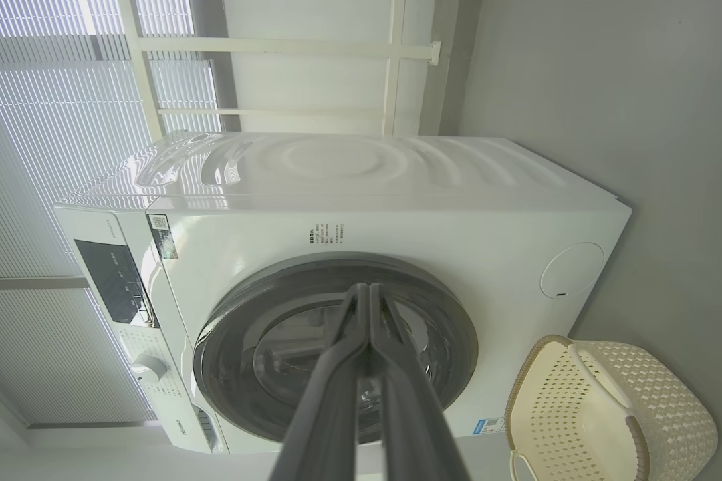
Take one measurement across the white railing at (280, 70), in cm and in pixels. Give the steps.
Actual span ≈ 82.9 cm
Edges: (133, 70), (398, 70)
Span in the image = 398 - 133 = 265 px
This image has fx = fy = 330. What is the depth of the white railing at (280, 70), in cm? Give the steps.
Distance = focal length × actual span / span in the image = 330 × 82.9 / 265 = 103.2 cm
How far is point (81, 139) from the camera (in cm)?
110.1
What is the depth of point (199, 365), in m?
0.496
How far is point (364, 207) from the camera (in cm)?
43.6
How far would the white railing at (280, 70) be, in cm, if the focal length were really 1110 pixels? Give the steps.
Distance = focal length × actual span / span in the image = 1110 × 82.9 / 265 = 347.2 cm
